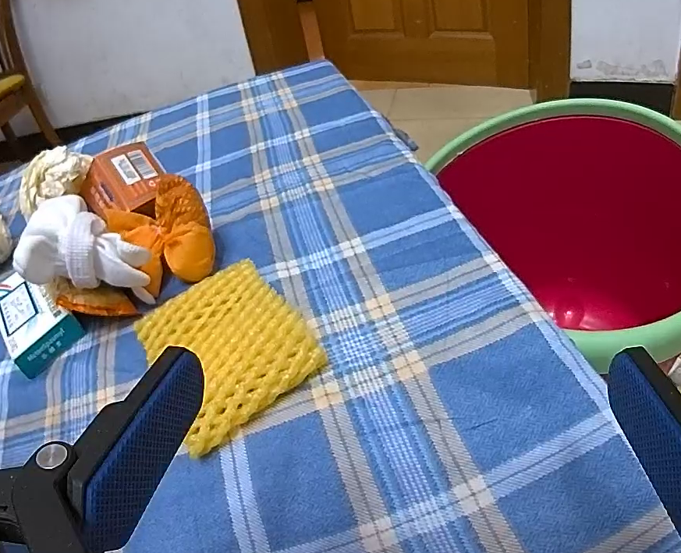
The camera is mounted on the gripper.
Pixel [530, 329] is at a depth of 20.6 cm.
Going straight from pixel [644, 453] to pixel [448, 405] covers 11.0 cm.
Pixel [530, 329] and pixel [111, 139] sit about 45.1 cm from each other.
